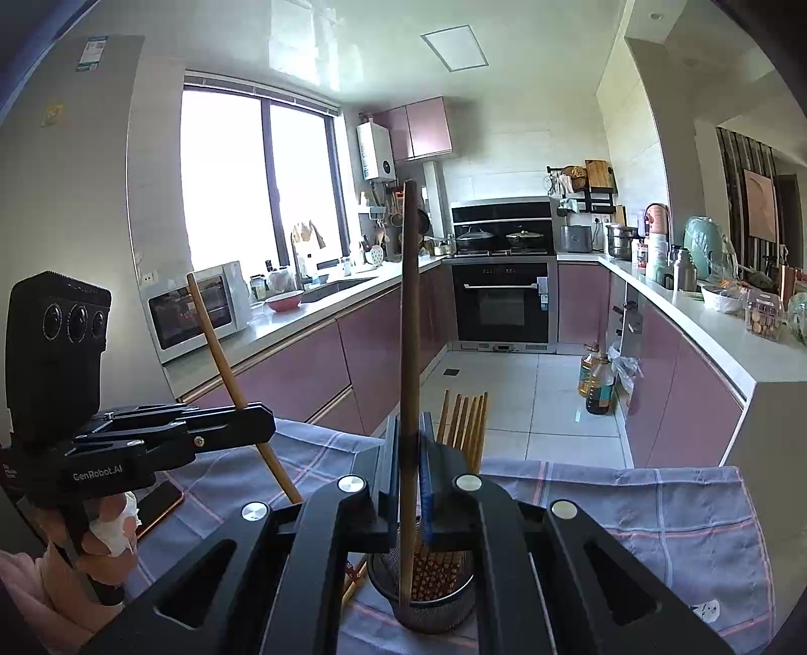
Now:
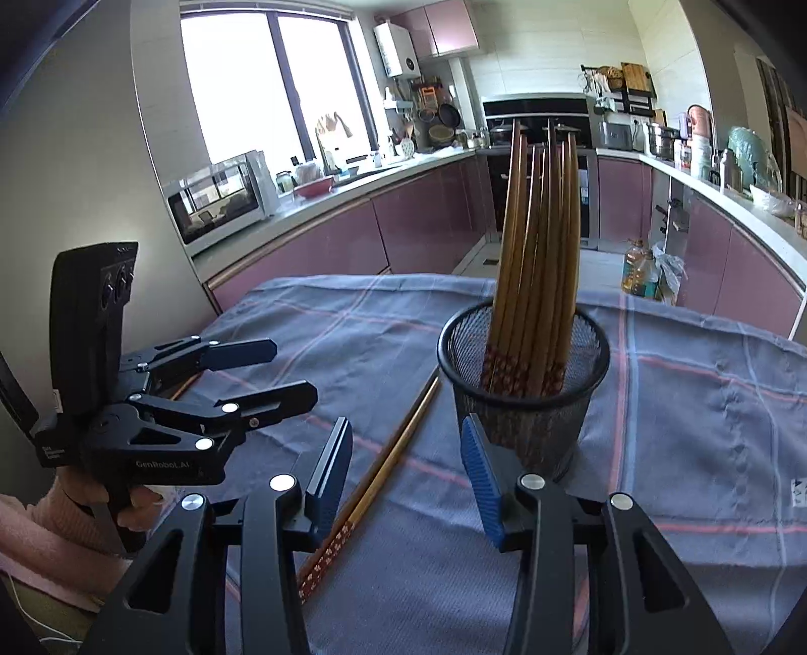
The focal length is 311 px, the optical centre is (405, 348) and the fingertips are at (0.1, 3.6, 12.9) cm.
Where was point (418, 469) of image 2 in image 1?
[360, 611]
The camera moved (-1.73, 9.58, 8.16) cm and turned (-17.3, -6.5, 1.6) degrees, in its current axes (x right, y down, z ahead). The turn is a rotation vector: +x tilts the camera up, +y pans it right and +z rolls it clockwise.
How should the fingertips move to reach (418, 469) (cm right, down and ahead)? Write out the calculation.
Same point in image 1: (360, 611)
Lens distortion: too large to triangulate
Estimated depth ≈ 20.7 cm
Right of the camera ≈ 0.9 cm
Down from the camera ≈ 8.5 cm
From the fingertips = (right, down, depth) − fingertips = (0.9, 8.5, 20.7) − (0.1, 3.6, 12.9) = (0.8, 4.9, 7.8) cm
Would the fingertips close on that exact spot? no
